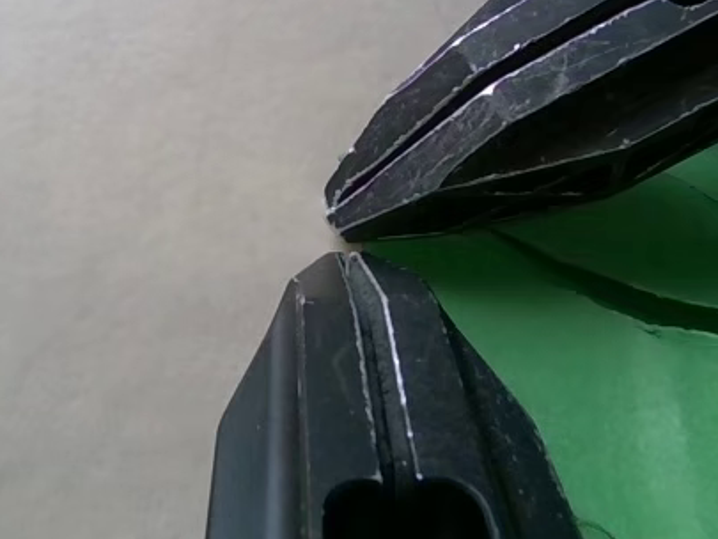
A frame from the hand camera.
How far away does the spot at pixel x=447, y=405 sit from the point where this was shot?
6.6 cm
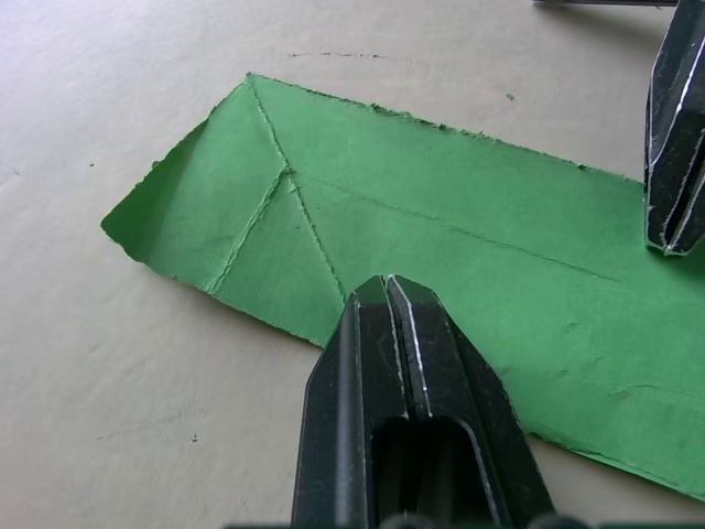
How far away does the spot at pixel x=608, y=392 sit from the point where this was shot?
9.2 cm
